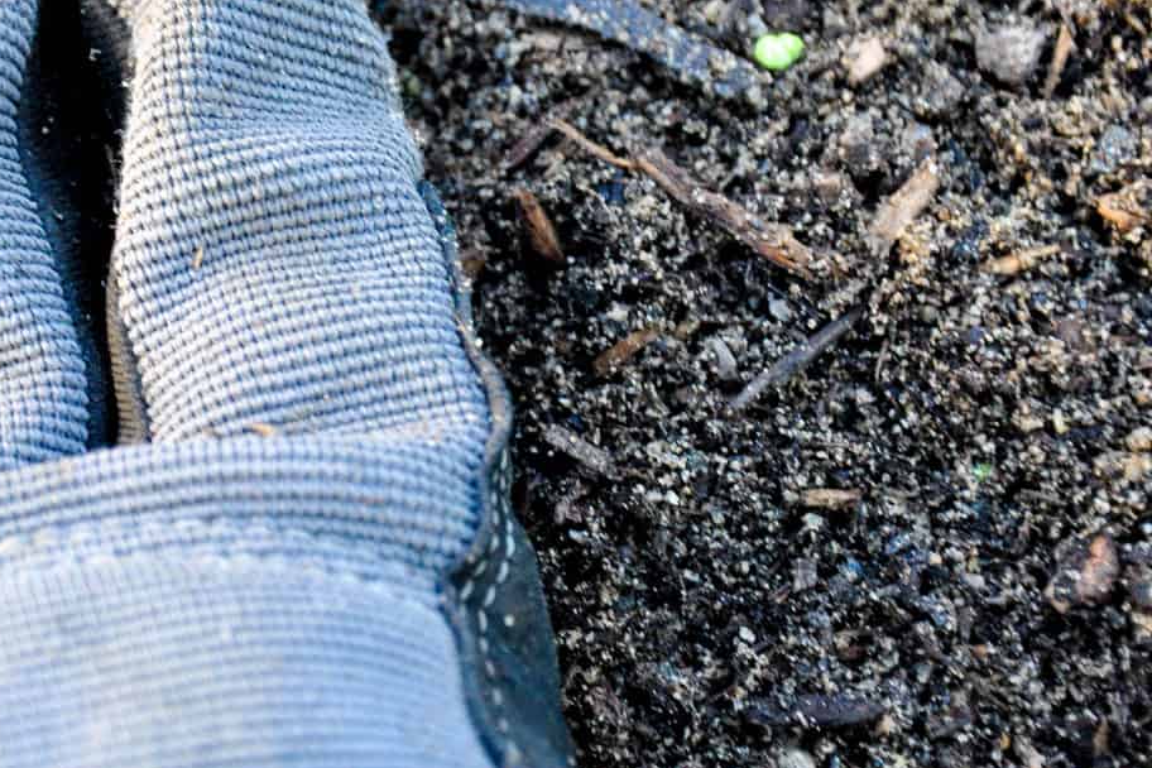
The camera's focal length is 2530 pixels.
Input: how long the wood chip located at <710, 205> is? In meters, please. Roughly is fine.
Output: 0.02
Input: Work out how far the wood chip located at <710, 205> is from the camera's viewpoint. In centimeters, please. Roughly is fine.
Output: 18
